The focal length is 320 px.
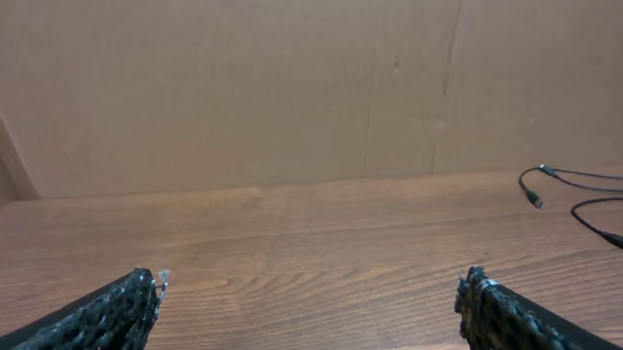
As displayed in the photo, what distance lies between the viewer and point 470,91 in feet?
2.002

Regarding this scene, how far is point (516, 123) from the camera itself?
648mm

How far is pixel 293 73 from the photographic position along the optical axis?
1.869 feet

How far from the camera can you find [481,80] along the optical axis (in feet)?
1.971

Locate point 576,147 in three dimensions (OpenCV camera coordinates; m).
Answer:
(0.578, -0.062, 0.684)

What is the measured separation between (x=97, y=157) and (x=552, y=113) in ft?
3.015

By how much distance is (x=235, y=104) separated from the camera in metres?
0.588

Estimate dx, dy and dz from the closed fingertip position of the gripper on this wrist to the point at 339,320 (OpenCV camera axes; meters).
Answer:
(0.033, 0.139, 0.281)

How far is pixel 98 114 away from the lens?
0.578 m

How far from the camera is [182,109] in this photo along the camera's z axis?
58.5cm

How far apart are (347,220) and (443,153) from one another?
276 mm

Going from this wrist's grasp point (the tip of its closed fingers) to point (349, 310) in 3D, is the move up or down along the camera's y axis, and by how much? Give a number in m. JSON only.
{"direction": "down", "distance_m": 0.132}

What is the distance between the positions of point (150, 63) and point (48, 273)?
1.193 feet

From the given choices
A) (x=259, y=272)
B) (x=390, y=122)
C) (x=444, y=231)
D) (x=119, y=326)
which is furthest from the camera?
(x=390, y=122)

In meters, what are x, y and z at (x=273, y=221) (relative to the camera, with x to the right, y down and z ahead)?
(-0.069, 0.080, 0.553)

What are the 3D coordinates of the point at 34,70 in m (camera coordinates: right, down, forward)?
(-0.476, -0.180, 0.536)

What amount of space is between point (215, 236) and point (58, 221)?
30.7 cm

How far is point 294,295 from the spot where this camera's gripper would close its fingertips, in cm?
33.8

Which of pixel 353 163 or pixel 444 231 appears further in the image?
pixel 353 163

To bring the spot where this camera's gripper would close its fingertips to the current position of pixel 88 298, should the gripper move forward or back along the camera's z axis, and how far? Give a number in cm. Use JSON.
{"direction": "back", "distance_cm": 2.3}

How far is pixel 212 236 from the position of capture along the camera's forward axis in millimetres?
520

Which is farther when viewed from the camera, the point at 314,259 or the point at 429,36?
the point at 429,36

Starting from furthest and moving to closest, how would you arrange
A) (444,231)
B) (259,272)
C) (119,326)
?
(444,231), (259,272), (119,326)

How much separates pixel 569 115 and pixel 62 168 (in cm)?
103.4

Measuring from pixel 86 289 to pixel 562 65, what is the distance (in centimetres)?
88.4

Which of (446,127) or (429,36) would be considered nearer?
(429,36)

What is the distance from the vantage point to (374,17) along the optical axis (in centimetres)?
53.7
